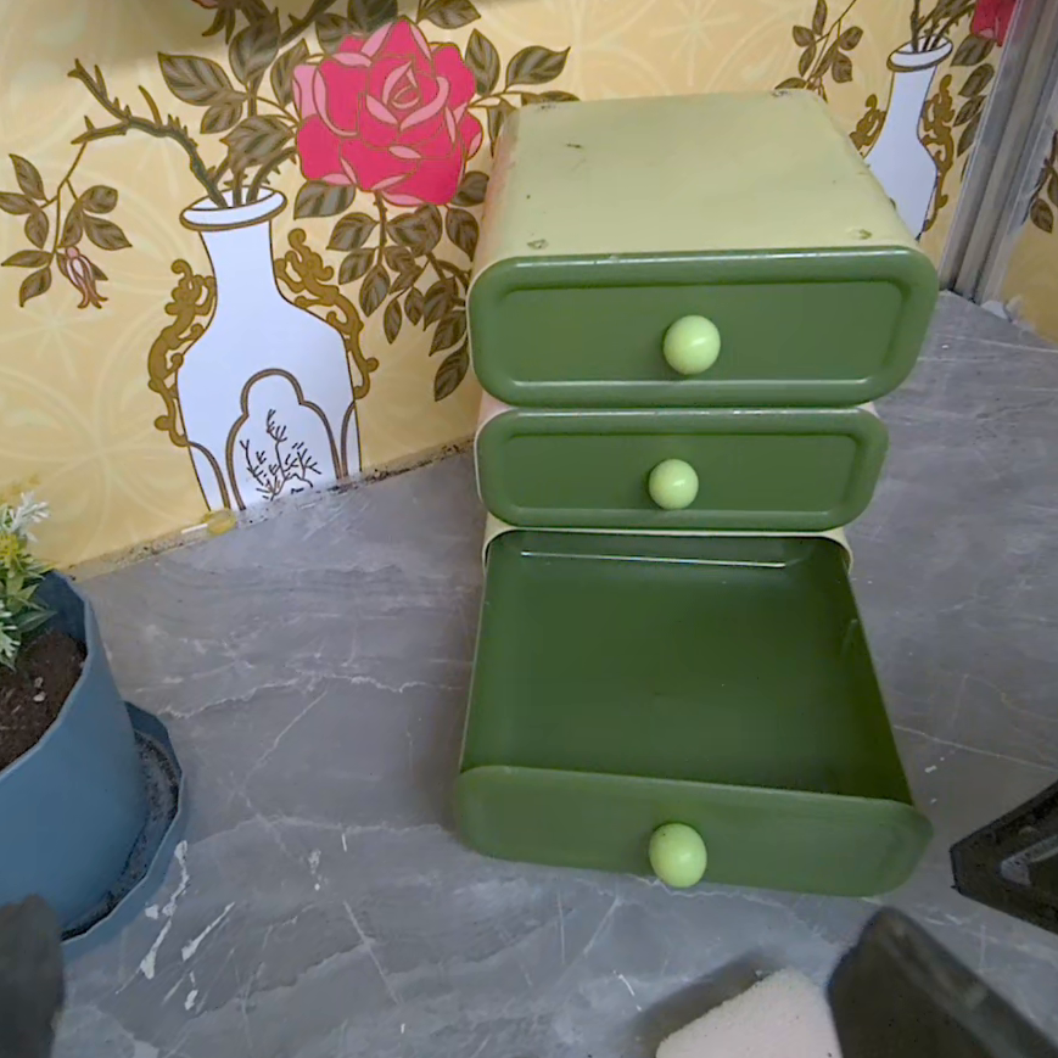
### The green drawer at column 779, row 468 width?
Roughly 60 millimeters.

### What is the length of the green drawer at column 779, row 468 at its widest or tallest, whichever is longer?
Roughly 184 millimeters.

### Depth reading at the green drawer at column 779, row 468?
Roughly 379 millimeters.

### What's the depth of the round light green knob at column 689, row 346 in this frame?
Roughly 352 millimeters.

